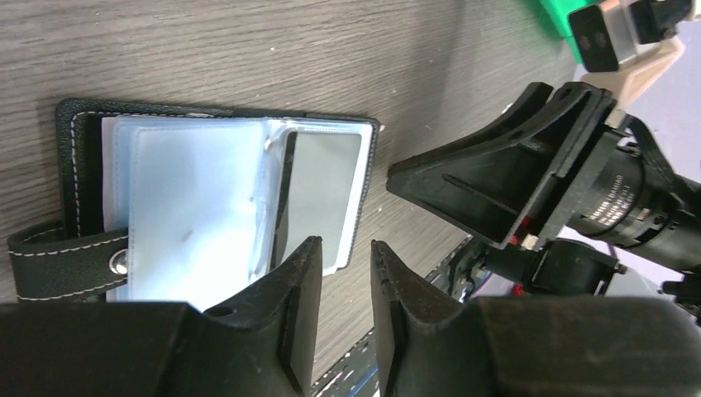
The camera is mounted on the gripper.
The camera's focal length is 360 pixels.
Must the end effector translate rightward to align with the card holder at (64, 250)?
Nope.

